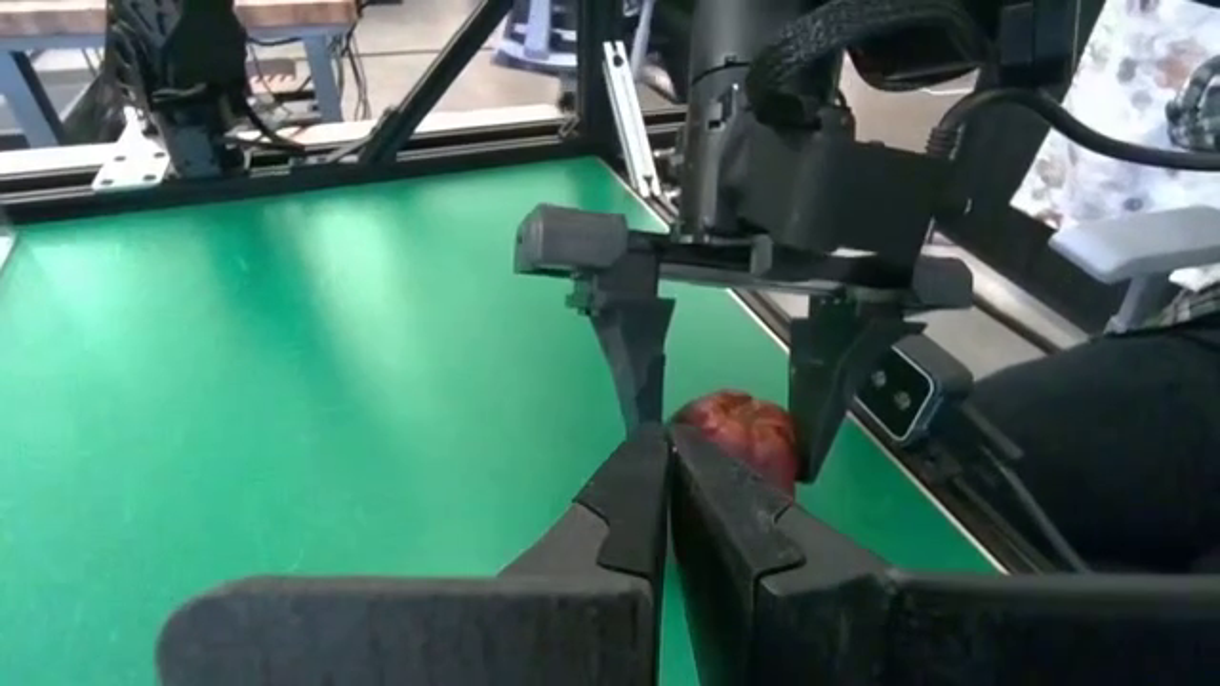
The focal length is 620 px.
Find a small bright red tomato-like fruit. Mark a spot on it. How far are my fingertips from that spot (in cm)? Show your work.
Where the fingertips would meet: at (671, 456), depth ≈ 11.0 cm
Small bright red tomato-like fruit: at (744, 422), depth ≈ 23.9 cm
Ahead = object depth − fingertip depth = 23.9 − 11.0 = 12.9 cm
Right of the fingertips ≈ 4.0 cm
Down from the fingertips ≈ 0.9 cm
Distance = √(ahead² + right² + down²) = √(12.9² + 4.0² + 0.9²) = 13.5 cm
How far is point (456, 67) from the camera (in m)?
0.541
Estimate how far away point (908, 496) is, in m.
0.304
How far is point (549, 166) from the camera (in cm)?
61.6
